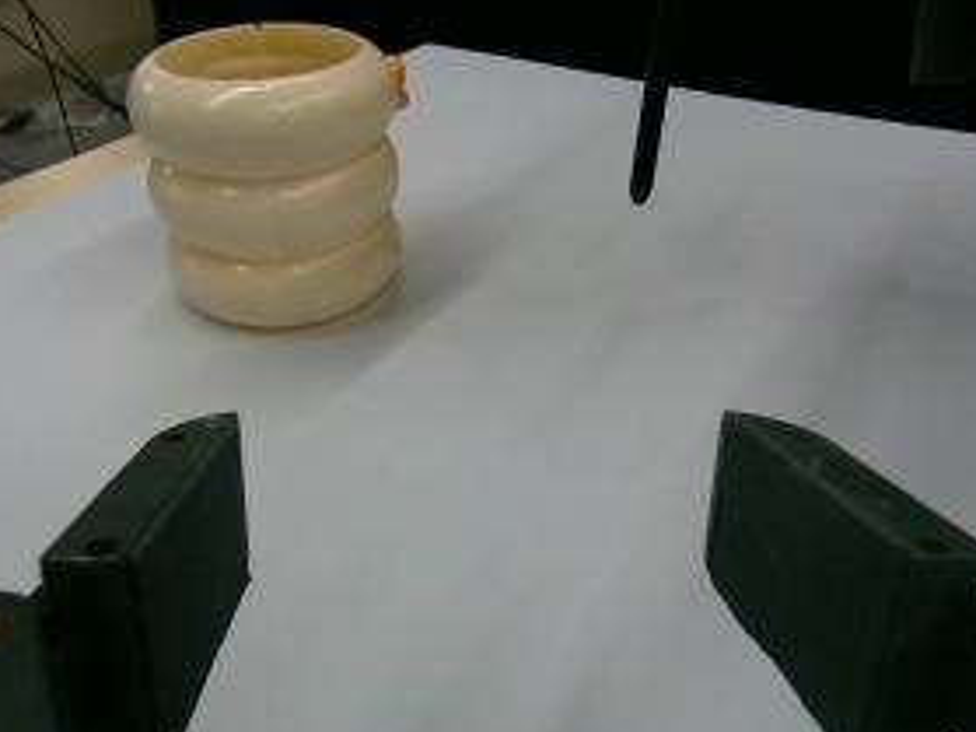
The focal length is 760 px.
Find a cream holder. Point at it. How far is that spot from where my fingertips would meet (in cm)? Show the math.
Where the fingertips would meet: at (484, 460), depth ≈ 11.4 cm
Cream holder: at (264, 103), depth ≈ 25.8 cm
Forward = object depth - fingertip depth = 25.8 - 11.4 = 14.4 cm
Right of the fingertips ≈ -6.3 cm
Down from the fingertips ≈ -11.2 cm
Total distance = √(forward² + right² + down²) = √(14.4² + (-6.3)² + (-11.2)²) = 19.3 cm
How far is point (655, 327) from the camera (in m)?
0.324
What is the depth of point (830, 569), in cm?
8.0
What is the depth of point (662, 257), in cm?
36.8
